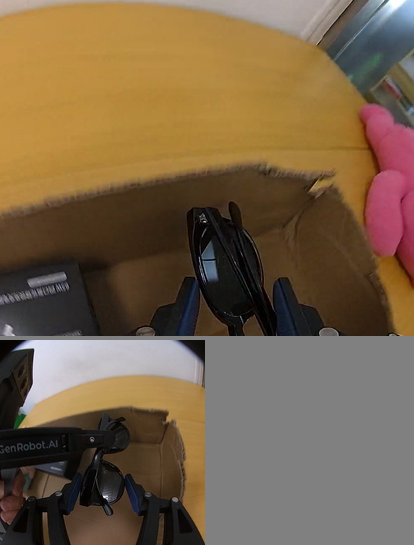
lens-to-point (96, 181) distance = 0.19 meters
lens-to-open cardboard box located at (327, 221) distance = 0.18 meters
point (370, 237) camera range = 0.26 meters
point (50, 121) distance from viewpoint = 0.21 meters
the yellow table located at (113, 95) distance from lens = 0.25 meters
